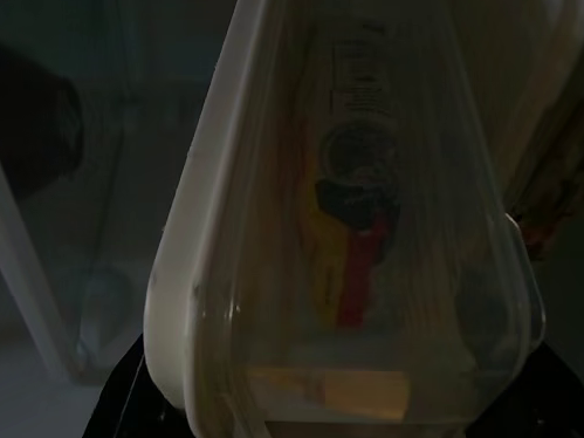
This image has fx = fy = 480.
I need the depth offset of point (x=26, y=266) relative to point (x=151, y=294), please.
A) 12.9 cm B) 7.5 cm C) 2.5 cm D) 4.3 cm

A)

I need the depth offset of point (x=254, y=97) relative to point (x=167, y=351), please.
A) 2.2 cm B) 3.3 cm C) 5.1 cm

B)

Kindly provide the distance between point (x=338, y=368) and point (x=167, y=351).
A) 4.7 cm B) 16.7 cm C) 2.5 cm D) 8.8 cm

C)

